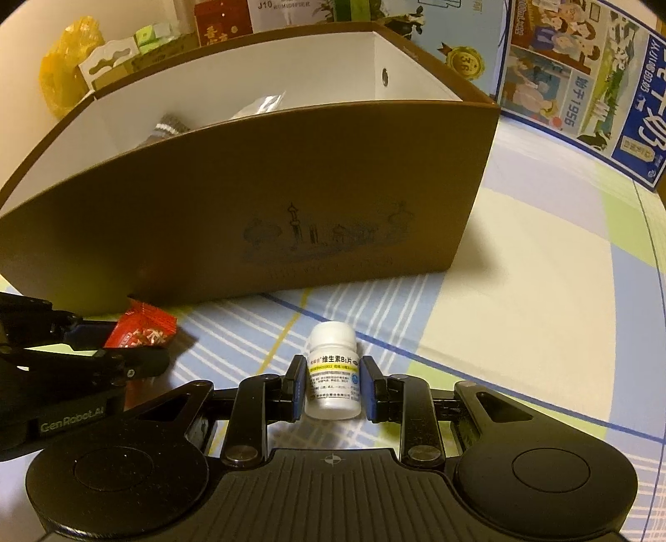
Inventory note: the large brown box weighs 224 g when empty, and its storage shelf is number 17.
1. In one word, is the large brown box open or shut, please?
Open
2. Between point (x=172, y=266) and point (x=184, y=207), which is nearer the lens?
Point (x=184, y=207).
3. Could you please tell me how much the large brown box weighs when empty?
The large brown box weighs 224 g when empty.
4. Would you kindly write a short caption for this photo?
A black robotic gripper reaches for an item on a checked cloth, with a brown box behind it.
5. Is the checked tablecloth at (x=520, y=333) nearer to the camera than point (x=465, y=186), or the other way round?
Point (x=465, y=186).
6. From the camera, how far is point (x=353, y=255)?
17.5 centimetres.
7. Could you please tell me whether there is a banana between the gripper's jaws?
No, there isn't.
